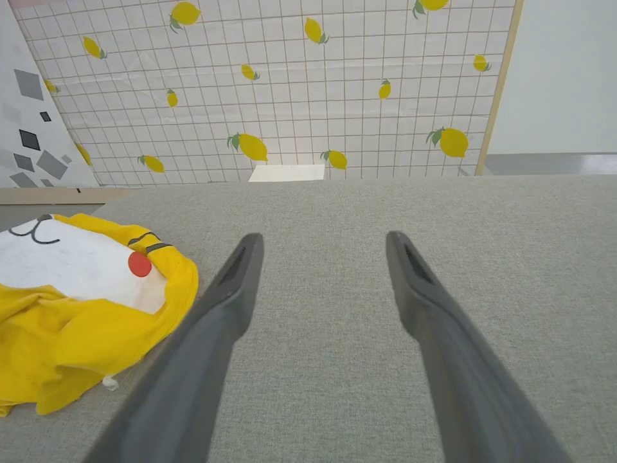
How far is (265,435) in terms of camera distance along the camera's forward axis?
19.3 centimetres

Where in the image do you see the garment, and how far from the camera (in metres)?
[31, 321], 0.224 metres

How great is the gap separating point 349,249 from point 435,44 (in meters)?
0.68

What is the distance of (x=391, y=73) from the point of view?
77.5cm

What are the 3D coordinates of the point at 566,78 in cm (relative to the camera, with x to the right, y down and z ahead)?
(79.2, -47.0, 89.8)

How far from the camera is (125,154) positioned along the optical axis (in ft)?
3.23

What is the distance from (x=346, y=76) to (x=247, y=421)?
2.621 feet

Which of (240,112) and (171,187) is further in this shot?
(240,112)

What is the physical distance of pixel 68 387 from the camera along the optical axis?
209 mm

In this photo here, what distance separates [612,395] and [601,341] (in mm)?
41

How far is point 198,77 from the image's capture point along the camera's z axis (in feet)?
2.69

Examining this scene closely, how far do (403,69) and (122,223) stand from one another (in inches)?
28.43

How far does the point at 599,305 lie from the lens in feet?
0.78

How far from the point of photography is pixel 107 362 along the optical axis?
0.646ft

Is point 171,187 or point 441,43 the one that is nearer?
point 171,187

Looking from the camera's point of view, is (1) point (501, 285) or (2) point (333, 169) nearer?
(1) point (501, 285)

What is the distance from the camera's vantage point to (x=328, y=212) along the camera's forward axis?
36.9 centimetres

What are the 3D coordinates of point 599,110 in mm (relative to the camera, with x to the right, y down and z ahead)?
(946, -392, 947)
